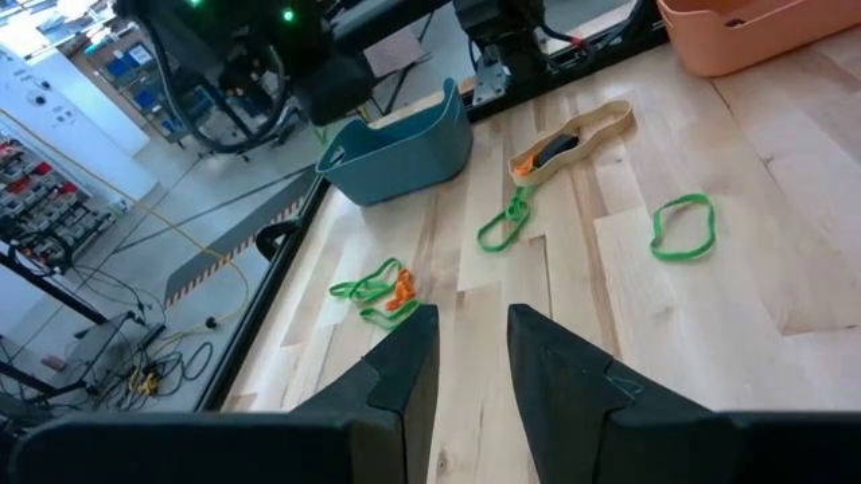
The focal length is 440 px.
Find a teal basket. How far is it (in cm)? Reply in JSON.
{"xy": [384, 162], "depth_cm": 53.9}
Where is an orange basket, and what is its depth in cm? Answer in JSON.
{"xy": [728, 32], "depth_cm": 39.5}
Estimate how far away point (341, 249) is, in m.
0.568
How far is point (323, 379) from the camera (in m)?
0.413
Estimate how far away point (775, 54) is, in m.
0.409
